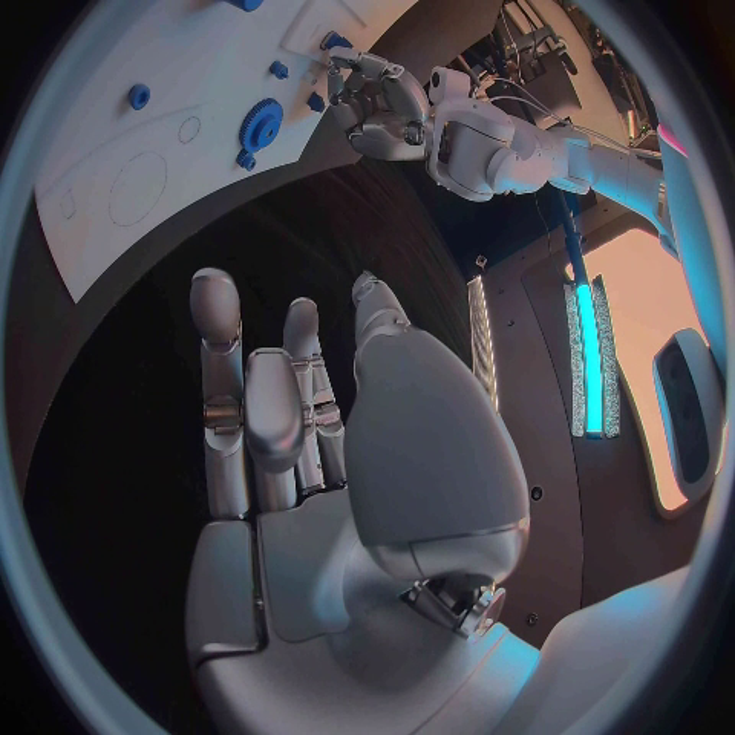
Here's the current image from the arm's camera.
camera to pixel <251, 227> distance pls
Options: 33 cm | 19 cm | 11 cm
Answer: 33 cm
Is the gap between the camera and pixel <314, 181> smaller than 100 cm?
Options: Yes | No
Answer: Yes
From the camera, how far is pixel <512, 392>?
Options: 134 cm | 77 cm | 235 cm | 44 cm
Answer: 134 cm
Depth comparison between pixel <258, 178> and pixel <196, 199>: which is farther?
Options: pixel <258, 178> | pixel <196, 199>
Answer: pixel <258, 178>
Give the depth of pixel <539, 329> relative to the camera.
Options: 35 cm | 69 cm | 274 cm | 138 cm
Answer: 138 cm
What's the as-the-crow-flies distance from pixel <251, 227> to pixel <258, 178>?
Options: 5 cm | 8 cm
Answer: 8 cm
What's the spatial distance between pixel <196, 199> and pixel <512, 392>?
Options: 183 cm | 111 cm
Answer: 183 cm
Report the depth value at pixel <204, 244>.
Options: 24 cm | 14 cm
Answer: 24 cm
